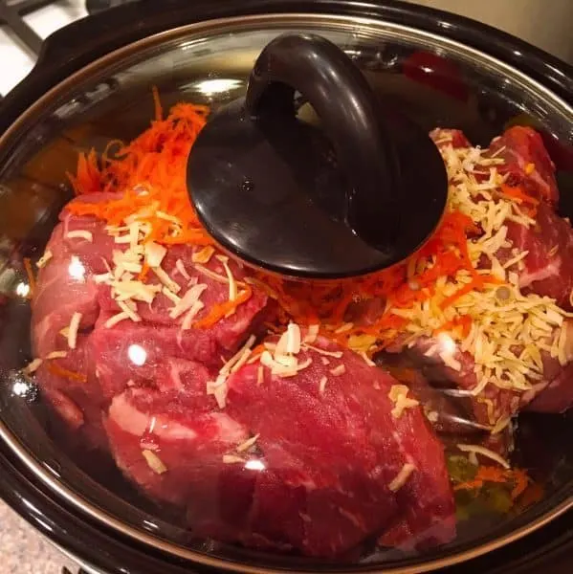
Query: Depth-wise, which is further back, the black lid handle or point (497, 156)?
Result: point (497, 156)
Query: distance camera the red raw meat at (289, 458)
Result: about 43cm
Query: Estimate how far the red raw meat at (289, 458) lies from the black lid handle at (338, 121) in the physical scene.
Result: about 13cm
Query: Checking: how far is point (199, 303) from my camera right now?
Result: about 45cm
